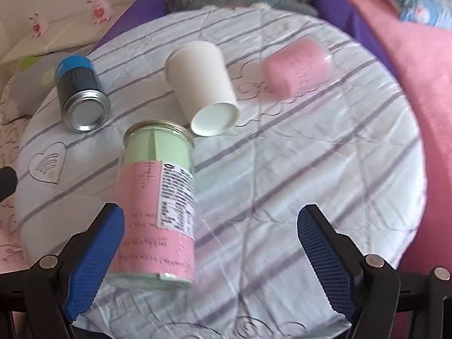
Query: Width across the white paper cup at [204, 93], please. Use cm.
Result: About 6.1 centimeters across.
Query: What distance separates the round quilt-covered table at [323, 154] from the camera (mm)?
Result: The camera is 249 millimeters from the round quilt-covered table at [323, 154].
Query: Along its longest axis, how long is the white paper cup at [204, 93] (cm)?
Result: 10.8 centimeters.
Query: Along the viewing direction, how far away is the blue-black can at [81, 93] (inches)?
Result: 11.2 inches from the camera.
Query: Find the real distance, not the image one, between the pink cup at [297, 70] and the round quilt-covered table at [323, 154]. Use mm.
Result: Roughly 95 millimeters.
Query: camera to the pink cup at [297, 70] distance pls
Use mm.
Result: 273 millimeters, roughly.
